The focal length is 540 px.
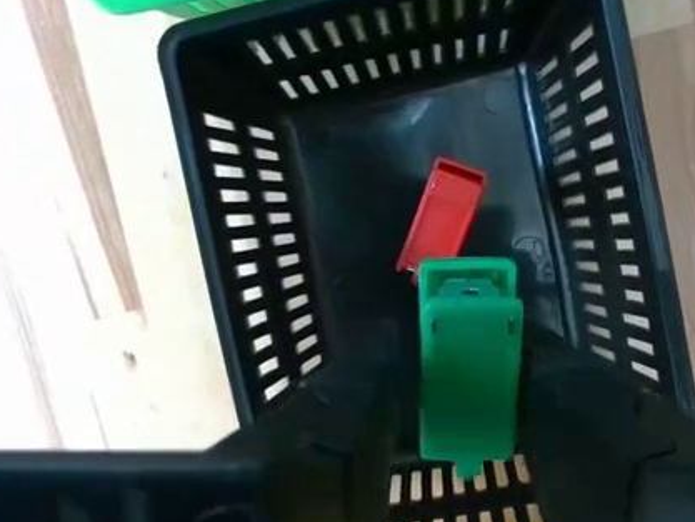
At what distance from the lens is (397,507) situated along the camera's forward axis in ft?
0.544

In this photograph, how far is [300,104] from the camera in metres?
0.180

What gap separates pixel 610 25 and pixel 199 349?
0.164m

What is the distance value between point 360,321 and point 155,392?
0.261 feet

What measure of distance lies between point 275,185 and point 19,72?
106 millimetres

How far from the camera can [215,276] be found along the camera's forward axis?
0.140 meters

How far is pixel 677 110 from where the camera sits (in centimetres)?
16.7

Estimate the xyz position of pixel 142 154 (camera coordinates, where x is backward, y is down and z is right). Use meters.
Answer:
(-0.198, -0.038, -0.071)

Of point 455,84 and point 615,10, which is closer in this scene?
point 615,10

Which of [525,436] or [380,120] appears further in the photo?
[380,120]

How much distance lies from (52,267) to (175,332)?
0.051 metres

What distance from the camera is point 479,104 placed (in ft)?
0.576

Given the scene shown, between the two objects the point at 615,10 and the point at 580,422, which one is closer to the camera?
the point at 580,422

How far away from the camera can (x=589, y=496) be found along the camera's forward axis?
6.5cm

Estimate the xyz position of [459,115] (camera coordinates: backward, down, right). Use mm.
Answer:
(-177, -48, 37)

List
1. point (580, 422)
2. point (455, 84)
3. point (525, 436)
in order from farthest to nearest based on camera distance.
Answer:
point (455, 84), point (525, 436), point (580, 422)

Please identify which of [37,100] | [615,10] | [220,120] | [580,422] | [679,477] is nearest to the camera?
[679,477]

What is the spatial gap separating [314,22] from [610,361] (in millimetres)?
129

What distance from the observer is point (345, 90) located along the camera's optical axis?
0.177 m

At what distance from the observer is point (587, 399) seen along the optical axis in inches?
2.68

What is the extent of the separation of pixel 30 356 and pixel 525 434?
18.8 centimetres

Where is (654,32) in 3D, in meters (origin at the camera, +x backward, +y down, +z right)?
(-0.166, -0.076, 0.101)

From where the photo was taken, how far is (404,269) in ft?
0.568
